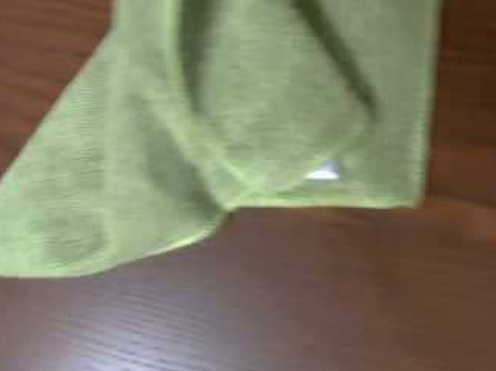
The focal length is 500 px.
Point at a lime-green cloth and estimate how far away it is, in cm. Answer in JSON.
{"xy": [254, 80], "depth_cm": 22.1}
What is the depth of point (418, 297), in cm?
23.1
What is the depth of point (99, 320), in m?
0.269
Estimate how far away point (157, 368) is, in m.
0.261
